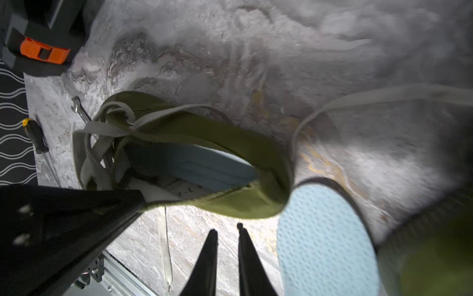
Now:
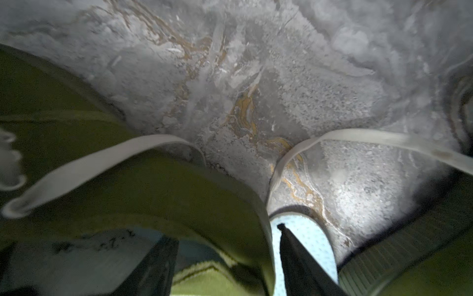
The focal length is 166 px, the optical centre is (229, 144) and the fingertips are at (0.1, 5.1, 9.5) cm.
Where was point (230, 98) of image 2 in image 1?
[246, 95]
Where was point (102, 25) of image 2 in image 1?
[171, 71]
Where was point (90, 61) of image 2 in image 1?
[166, 92]
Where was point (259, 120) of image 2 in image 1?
[270, 106]
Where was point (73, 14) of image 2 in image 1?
[158, 69]
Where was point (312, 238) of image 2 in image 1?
[336, 208]
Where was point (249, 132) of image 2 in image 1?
[264, 117]
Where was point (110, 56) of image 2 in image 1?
[176, 87]
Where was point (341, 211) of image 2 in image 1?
[367, 181]
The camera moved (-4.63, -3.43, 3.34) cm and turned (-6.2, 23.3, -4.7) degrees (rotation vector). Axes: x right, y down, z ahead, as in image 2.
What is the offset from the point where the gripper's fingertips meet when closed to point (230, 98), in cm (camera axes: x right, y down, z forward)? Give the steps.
Match in image 1: (246, 95)
Lens distortion: small
Corrected for the turn = (246, 95) rotated by (6.2, -23.3, 4.7) degrees = (181, 71)
Parallax in x = 181 − 230 = -49 px
Pixels from centre = 181 − 229 = -48 px
Depth = (focal length × move right − pixels from centre × move ahead) ÷ parallax = (166 × (-4.63) − (-48) × 3.34) ÷ (-49) = (-768.58 − (-160.32)) ÷ (-49) = -608.26 ÷ (-49) = 12.4 cm
Right of the camera ≈ 0.1 cm
Down from the camera ≈ -3.2 cm
From the fingertips = (right, down, depth) − fingertips = (0.1, -3.2, 12.4) − (0.1, 5.1, 9.5) = (0.0, -8.3, 2.9) cm
Would the fingertips close on that exact spot? no
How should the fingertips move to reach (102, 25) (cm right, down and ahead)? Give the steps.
Match in image 1: (171, 71)
Lens distortion: small
Corrected for the turn = (171, 71) rotated by (6.2, -23.3, 4.7) degrees = (79, 14)
Parallax in x = 79 − 102 = -23 px
Pixels from centre = 79 − 229 = -150 px
Depth = (focal length × move right − pixels from centre × move ahead) ÷ parallax = (166 × (-4.63) − (-150) × 3.34) ÷ (-23) = (-768.58 − (-501)) ÷ (-23) = -267.58 ÷ (-23) = 11.6 cm
Right of the camera ≈ -8.9 cm
Down from the camera ≈ -7.8 cm
From the fingertips = (right, down, depth) − fingertips = (-8.9, -7.8, 11.6) − (0.1, 5.1, 9.5) = (-9.0, -12.9, 2.1) cm
Would the fingertips close on that exact spot? no
